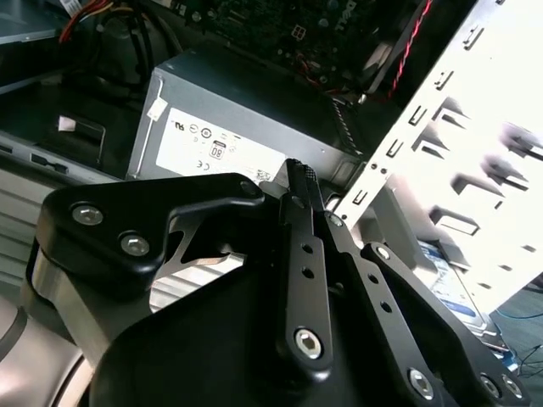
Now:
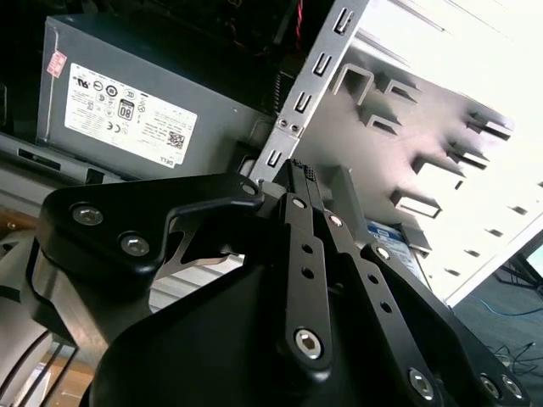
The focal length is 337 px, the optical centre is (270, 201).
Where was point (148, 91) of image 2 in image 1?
[241, 133]
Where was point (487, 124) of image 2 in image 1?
[531, 148]
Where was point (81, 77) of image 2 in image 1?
[179, 121]
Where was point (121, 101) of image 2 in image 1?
[214, 142]
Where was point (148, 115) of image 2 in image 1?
[238, 155]
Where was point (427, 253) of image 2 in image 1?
[466, 270]
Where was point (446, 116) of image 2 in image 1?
[490, 140]
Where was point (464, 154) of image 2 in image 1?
[507, 177]
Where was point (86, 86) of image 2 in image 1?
[183, 129]
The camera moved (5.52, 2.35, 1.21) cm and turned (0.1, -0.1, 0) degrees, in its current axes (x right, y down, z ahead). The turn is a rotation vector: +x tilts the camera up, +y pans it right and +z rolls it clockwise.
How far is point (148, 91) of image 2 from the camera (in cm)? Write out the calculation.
Same point in image 1: (241, 133)
Lens distortion: small
Corrected for the turn = (241, 133) rotated by (-0.1, 0.1, 0) degrees = (242, 134)
Disparity in x = 242 - 148 = 94 px
Pixels from centre = 242 - 270 = -28 px
Depth = (focal length × move right - pixels from centre × move ahead) / disparity = (337 × 5.52 - (-28) × 1.21) / 94 = (1860.24 - (-33.88)) / 94 = 1894.12 / 94 = 20.2 cm
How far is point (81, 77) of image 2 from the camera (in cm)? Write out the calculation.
Same point in image 1: (179, 121)
Lens distortion: small
Corrected for the turn = (179, 121) rotated by (-0.1, 0.1, 0) degrees = (180, 122)
Disparity in x = 180 - 81 = 99 px
Pixels from centre = 180 - 270 = -90 px
Depth = (focal length × move right - pixels from centre × move ahead) / disparity = (337 × 5.52 - (-90) × 1.21) / 99 = (1860.24 - (-108.9)) / 99 = 1969.14 / 99 = 19.9 cm
